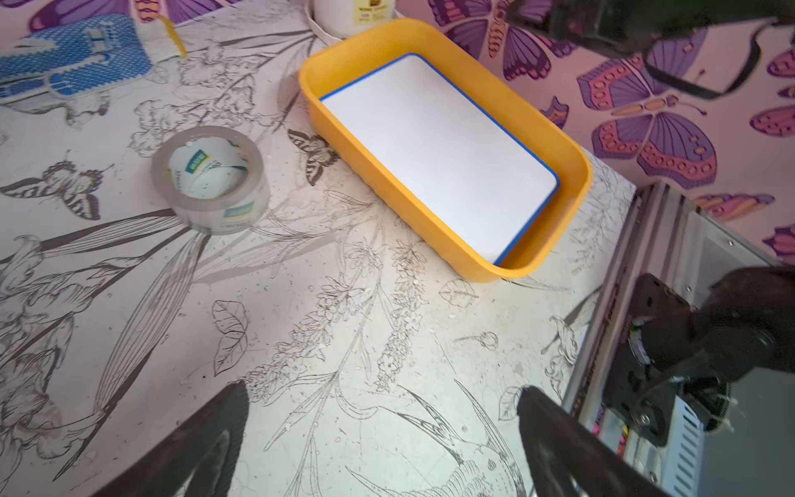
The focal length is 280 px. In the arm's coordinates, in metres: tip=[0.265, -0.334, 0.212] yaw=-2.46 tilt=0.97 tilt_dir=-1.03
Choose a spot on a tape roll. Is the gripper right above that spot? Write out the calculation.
Tape roll: at (208, 171)
Spot straight below the gripper: (344, 400)
Error right in the image: about -0.175 m
Error up in the image: about 0.226 m
Image right, in the arm's axes = (cos(yaw), sin(yaw)) = (cos(-2.46), sin(-2.46)) = (-0.777, -0.630)
Image up, in the arm's axes = (-sin(yaw), cos(yaw)) = (0.630, -0.777)
Move = error right * image right + error up * image up = -0.175 * (-0.777, -0.630) + 0.226 * (0.630, -0.777) = (0.278, -0.065) m
New position = tip + move = (0.265, -0.334) + (0.278, -0.065) = (0.543, -0.399) m
Length of the move = sqrt(0.278^2 + (-0.065)^2) = 0.285 m
Lined up (within 0.02 m)? 0.285 >= 0.02, so no
